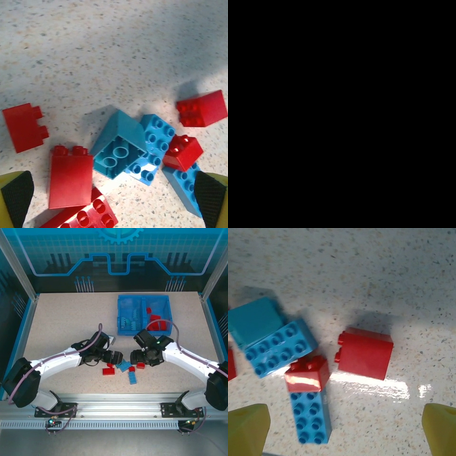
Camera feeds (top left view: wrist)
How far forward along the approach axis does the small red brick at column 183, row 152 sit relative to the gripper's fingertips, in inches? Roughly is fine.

3 in

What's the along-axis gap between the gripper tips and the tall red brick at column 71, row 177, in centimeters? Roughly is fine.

3 cm

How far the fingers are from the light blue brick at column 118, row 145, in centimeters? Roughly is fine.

6 cm

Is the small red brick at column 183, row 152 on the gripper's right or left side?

Right

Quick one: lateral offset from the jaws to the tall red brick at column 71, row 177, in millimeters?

Left by 32 mm

